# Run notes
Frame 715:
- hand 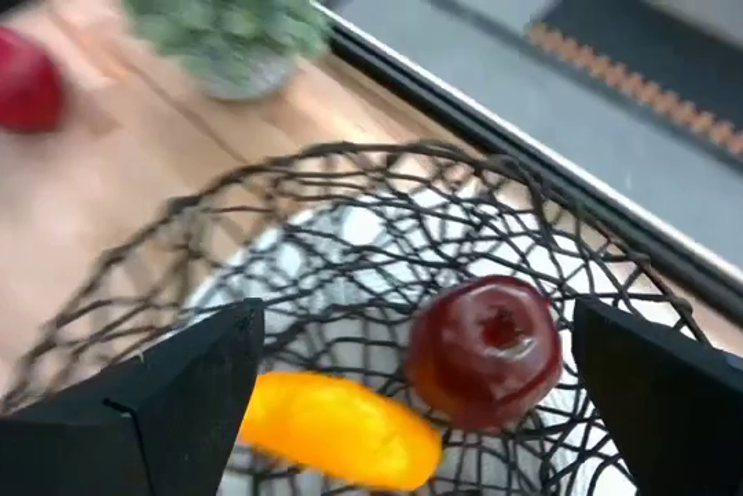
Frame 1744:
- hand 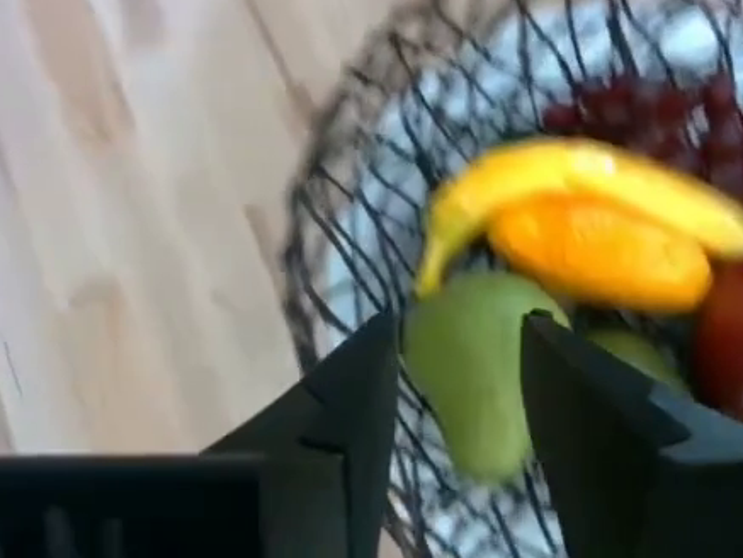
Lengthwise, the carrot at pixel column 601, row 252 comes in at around 0.112 m.
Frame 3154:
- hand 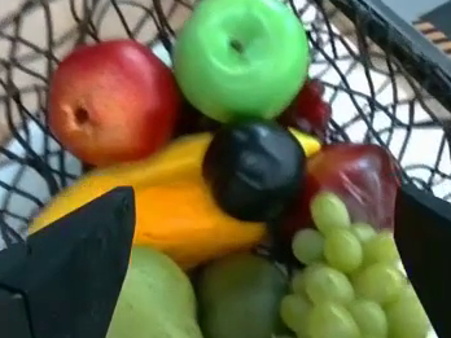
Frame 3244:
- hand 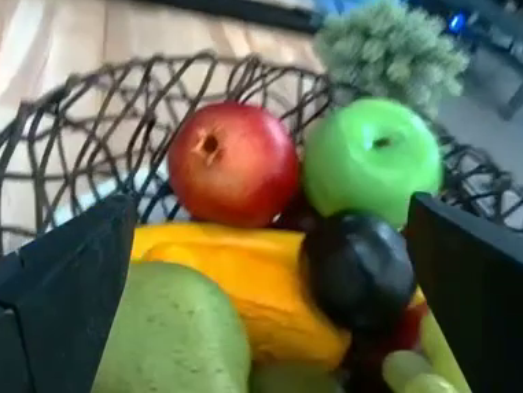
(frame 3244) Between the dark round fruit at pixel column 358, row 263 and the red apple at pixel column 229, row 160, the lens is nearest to the dark round fruit.
